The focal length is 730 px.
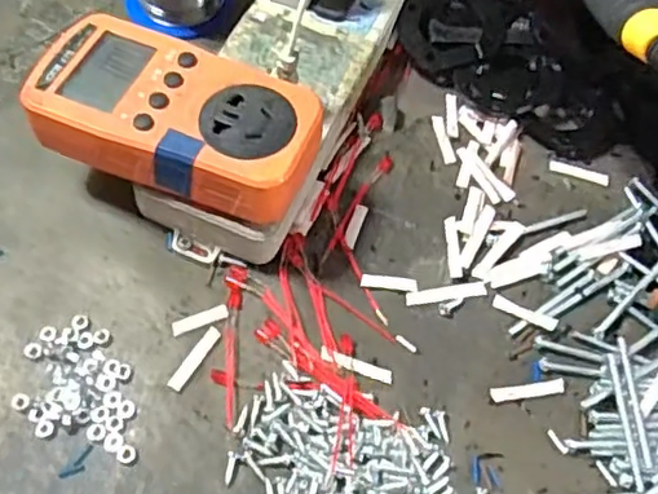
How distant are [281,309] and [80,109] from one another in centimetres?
12.8

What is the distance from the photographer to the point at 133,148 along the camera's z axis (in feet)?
1.019

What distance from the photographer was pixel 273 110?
1.058 feet

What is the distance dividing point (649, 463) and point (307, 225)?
0.182 m

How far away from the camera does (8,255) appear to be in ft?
1.137

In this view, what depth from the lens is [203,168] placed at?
0.308 metres

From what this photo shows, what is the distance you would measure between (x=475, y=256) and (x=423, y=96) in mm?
115

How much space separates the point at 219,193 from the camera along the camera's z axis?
0.314 m

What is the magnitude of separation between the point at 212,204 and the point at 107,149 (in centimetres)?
5.2

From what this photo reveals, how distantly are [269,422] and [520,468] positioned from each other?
0.353 ft

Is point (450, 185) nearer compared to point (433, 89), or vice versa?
point (450, 185)

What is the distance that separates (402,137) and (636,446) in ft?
0.628

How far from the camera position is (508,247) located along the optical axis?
37.3cm

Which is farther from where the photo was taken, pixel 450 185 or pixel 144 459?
pixel 450 185

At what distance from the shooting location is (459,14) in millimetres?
442

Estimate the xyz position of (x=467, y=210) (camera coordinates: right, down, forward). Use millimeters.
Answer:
(71, -19, 383)

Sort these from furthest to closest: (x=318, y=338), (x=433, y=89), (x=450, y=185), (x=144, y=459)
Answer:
1. (x=433, y=89)
2. (x=450, y=185)
3. (x=318, y=338)
4. (x=144, y=459)

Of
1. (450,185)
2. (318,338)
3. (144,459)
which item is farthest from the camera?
(450,185)

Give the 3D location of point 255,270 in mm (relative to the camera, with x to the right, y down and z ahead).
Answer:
(-36, 11, 354)

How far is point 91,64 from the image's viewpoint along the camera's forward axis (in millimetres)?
329

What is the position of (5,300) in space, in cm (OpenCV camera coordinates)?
(-15.1, 2.5, 33.3)

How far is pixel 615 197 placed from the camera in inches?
15.87
